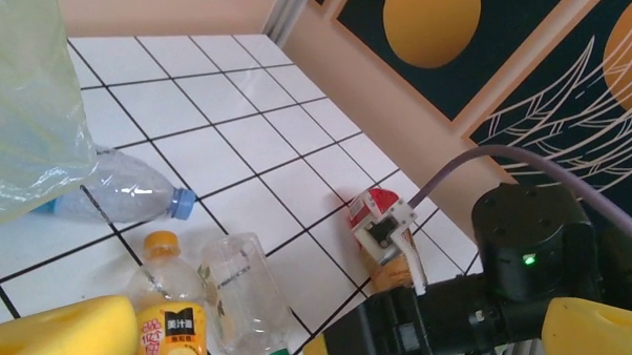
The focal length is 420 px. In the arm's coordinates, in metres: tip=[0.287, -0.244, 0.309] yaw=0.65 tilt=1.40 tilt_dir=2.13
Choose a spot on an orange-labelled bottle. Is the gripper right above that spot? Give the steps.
Orange-labelled bottle: at (173, 342)
Spot straight below the gripper: below the image
Offset right in the image ≈ -0.003 m
Offset up in the image ≈ 0.107 m
Image right, in the arm's axes = (cos(yaw), sin(yaw)) = (cos(0.65), sin(0.65)) = (0.796, 0.605)
Image up, in the arm's axes = (-sin(yaw), cos(yaw)) = (-0.605, 0.796)
Move = offset right × image right + offset up × image up = -0.003 × (0.796, 0.605) + 0.107 × (-0.605, 0.796) = (-0.067, 0.083) m
Target = tip + move = (0.287, -0.244) + (-0.067, 0.083) = (0.220, -0.161) m
Distance to move = √((-0.067)² + 0.083²) = 0.107 m
Lined up (within 0.02 m)? 0.107 ≥ 0.02, so no
